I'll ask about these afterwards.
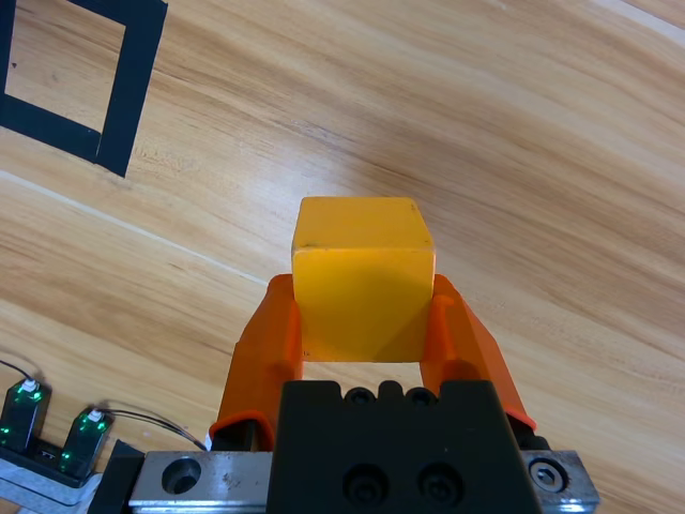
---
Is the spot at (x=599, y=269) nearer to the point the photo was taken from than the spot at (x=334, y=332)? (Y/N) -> N
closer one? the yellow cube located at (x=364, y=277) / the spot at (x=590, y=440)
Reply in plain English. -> The yellow cube located at (x=364, y=277) sits closer.
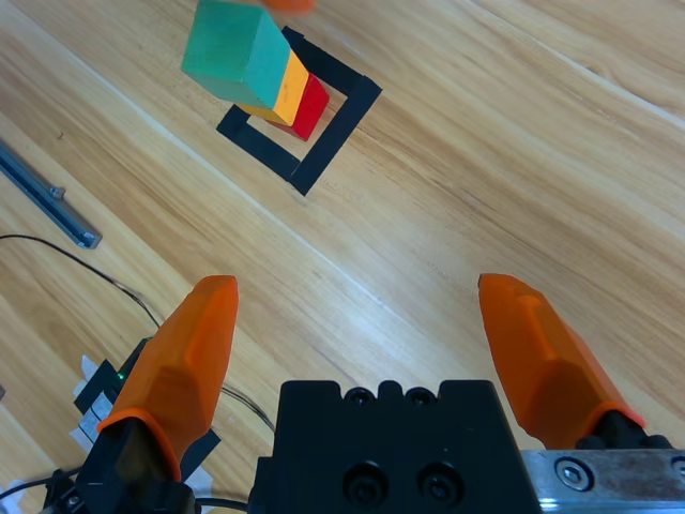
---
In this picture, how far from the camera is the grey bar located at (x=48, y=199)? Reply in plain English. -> About 38.2 cm.
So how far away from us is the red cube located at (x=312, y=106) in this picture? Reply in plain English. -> Looks like 30.9 cm.
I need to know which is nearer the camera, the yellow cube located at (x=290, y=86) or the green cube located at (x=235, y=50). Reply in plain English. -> The green cube, I think.
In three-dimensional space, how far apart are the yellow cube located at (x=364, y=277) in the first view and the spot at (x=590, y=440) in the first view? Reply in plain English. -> Roughly 26.7 cm.
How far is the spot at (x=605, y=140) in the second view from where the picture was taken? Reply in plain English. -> It's roughly 28.4 cm from the lens.
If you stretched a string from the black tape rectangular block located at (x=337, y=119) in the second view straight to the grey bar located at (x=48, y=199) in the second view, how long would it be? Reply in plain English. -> They're about 27.7 cm apart.
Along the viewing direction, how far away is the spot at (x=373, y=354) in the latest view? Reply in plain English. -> Roughly 32.0 cm from the viewpoint.
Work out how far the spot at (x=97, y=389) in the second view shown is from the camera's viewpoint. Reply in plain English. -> Approximately 38.1 cm.
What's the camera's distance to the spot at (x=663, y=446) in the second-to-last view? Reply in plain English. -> Approximately 28.9 cm.
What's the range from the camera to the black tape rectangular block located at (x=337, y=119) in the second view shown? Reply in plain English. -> About 33.1 cm from the camera.
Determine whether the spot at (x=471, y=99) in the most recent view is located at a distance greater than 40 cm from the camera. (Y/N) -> N
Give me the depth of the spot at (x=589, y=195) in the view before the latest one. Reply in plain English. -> It's 24.0 cm away.
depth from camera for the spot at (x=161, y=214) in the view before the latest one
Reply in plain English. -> The spot at (x=161, y=214) in the view before the latest one sits about 26.4 cm away.
